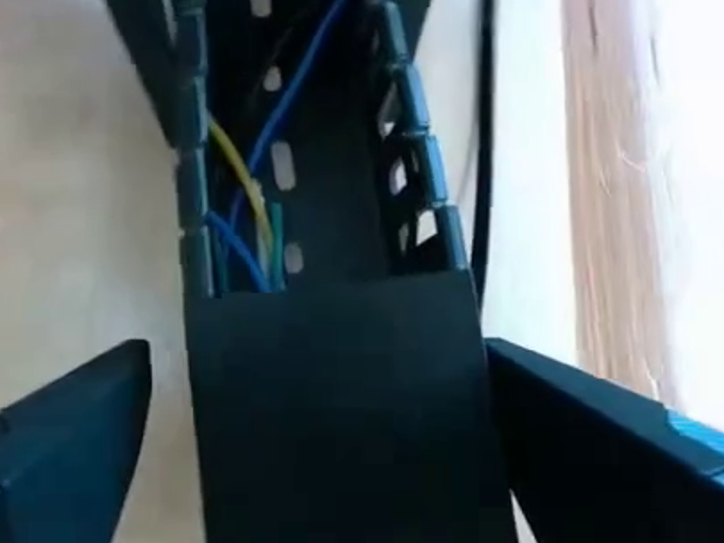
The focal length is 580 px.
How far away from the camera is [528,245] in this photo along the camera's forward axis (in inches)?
6.64

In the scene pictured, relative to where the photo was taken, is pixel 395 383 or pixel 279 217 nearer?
pixel 395 383

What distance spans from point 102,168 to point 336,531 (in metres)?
0.11

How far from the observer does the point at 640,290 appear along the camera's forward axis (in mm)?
173

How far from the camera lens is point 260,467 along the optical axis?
8.6 centimetres

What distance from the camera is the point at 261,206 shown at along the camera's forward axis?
13.9 centimetres

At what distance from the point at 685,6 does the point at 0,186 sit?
0.21 meters

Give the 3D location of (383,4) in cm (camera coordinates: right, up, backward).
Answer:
(0.4, 5.6, -12.4)

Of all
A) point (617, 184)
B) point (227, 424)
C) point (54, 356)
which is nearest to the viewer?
point (227, 424)

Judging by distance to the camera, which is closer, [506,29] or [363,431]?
[363,431]

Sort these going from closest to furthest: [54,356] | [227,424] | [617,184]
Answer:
[227,424]
[54,356]
[617,184]

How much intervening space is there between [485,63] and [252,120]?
75 mm

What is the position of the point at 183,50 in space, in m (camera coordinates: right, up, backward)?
(-0.035, 0.044, -0.111)

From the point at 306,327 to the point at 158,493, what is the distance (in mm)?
76

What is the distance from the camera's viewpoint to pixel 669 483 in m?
0.07

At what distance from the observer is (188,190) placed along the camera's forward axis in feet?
0.33

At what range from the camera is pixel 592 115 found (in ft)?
0.59

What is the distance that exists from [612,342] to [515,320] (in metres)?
0.03

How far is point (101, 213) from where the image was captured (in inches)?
5.70

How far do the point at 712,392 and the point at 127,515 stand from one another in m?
0.16

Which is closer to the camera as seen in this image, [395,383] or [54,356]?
[395,383]

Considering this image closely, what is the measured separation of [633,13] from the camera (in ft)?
0.63

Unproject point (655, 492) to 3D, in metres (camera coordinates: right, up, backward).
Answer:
(0.033, -0.025, -0.070)
